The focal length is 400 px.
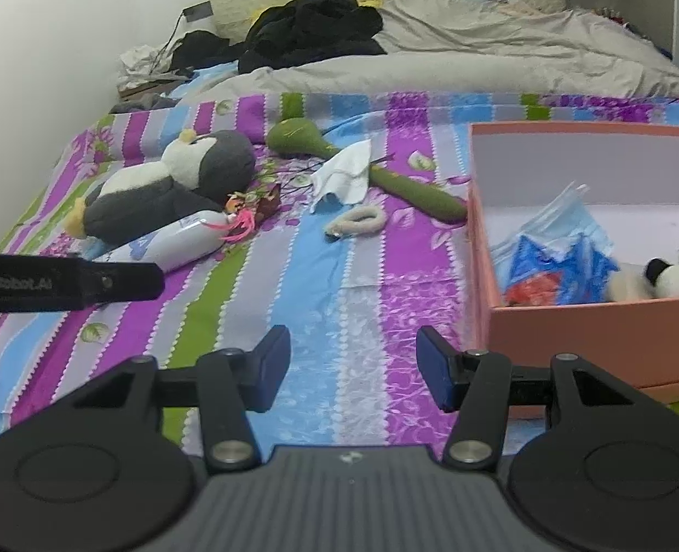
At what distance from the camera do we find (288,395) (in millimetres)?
342

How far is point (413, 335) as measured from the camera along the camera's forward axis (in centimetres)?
35.3

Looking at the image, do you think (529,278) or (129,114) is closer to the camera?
(529,278)

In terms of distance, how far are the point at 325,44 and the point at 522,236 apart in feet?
3.021

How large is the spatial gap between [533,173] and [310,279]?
0.990ft

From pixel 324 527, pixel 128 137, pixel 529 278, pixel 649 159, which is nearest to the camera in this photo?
pixel 324 527

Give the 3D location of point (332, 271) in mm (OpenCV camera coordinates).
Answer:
(-8, -5, 456)

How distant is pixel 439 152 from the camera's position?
617 millimetres

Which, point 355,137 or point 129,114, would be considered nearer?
point 355,137

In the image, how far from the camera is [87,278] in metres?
0.142

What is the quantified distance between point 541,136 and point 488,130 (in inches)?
2.68

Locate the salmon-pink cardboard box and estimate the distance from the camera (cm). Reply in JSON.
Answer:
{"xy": [620, 332], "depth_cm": 20.2}

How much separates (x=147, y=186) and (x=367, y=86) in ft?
1.515

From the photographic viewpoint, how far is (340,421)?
310 mm

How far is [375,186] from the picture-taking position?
0.575 meters

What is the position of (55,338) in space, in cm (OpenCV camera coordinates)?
(-37.0, 9.1, 43.1)

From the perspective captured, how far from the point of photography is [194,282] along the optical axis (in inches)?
19.58

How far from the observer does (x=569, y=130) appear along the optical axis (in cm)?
40.5
